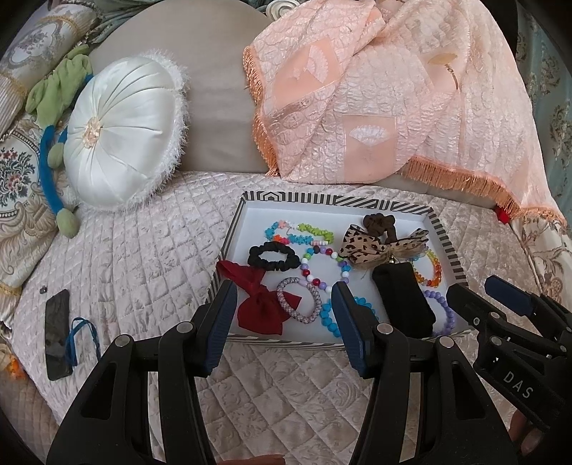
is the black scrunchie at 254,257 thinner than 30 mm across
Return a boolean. false
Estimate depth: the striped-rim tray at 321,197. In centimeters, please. 34.5 cm
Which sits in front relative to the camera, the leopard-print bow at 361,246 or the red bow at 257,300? the red bow
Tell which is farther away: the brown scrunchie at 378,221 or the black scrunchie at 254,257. the brown scrunchie
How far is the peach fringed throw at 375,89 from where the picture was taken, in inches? 12.5 in
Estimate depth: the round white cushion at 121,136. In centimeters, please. 30.8 cm
